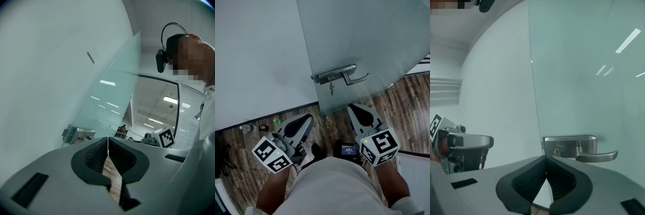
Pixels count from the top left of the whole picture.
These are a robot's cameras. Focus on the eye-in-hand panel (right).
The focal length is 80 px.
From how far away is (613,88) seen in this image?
6.93 inches

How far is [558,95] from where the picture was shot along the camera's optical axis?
0.811ft

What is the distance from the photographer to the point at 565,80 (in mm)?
241

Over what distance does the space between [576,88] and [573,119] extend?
0.099m

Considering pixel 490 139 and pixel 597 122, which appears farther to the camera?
pixel 597 122

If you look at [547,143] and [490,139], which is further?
[547,143]

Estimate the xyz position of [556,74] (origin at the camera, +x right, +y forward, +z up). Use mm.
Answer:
(63, 252, 110)

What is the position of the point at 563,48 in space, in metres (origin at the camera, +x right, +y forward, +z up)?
(0.087, 0.245, 0.216)

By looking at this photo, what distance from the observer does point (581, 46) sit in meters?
0.215

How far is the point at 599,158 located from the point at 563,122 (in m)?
0.146

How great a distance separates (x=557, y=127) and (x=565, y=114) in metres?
0.048

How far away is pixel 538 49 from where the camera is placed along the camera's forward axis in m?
0.284

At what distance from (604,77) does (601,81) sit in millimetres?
17

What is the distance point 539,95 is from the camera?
0.271 m

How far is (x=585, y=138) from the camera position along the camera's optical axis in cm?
20.3

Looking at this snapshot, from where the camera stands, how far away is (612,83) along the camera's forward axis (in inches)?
6.97
